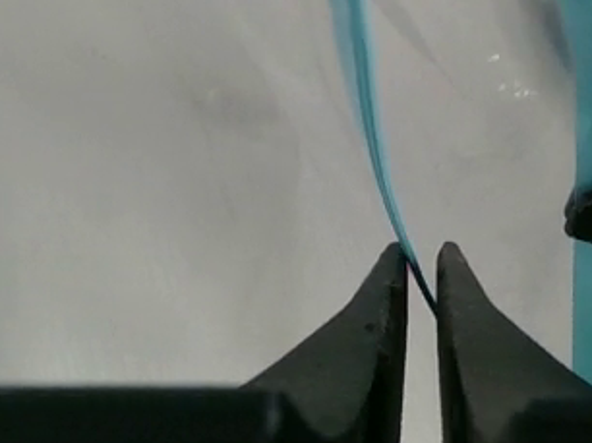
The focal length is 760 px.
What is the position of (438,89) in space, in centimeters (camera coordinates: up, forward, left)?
(8.4, 47.0, -9.0)

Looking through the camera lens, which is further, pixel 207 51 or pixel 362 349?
pixel 207 51

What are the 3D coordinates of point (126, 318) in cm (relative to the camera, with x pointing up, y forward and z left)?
(-4.1, 34.8, 7.1)

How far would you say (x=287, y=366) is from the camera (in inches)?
3.66

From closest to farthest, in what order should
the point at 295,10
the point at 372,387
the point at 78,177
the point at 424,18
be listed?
the point at 372,387
the point at 78,177
the point at 295,10
the point at 424,18

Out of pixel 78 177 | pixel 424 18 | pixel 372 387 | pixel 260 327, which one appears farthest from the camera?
pixel 424 18

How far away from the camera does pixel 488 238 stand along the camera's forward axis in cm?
47.0

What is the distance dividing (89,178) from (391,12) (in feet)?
0.707

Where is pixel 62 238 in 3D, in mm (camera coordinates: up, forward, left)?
(-7, 339, 96)

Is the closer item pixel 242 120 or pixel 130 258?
pixel 130 258

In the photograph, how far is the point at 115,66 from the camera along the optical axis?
14.32 inches

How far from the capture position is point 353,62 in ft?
1.437

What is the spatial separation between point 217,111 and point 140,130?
0.042 meters

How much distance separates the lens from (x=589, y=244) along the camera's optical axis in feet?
0.622

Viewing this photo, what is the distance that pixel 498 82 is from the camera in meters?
0.501

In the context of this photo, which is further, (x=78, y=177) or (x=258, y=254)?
(x=258, y=254)

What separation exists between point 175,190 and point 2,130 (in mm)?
76

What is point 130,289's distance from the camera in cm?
35.1

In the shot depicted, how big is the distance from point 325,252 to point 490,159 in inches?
5.78

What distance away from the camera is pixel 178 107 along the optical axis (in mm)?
377

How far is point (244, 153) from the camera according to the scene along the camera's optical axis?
1.282 feet

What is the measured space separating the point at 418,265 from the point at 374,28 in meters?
0.146

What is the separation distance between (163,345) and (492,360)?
0.280m
